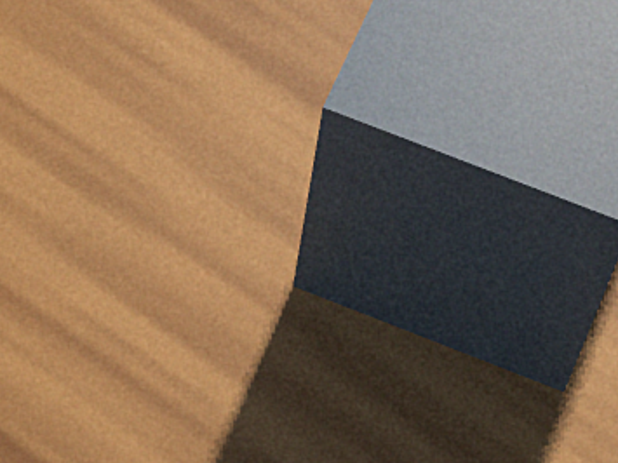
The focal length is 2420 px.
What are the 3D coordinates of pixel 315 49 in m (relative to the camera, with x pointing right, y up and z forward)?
(0.001, 0.025, 0.332)

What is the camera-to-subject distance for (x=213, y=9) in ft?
1.097

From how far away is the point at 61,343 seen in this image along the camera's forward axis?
1.008 feet

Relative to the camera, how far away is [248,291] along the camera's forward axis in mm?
313

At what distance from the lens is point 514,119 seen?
27.8cm

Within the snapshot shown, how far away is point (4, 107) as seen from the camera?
32.4 centimetres

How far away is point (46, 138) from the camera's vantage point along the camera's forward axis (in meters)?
0.322

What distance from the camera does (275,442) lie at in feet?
0.995

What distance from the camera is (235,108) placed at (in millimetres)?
327
